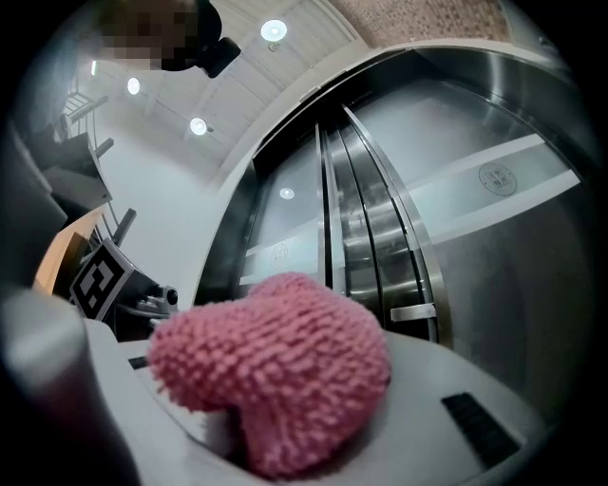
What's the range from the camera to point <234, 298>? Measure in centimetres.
83.1

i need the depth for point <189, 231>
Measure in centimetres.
290.2

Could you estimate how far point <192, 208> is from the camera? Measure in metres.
3.099

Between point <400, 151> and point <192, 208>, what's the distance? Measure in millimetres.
4233

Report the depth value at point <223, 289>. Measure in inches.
33.6

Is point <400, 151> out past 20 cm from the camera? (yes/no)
Yes

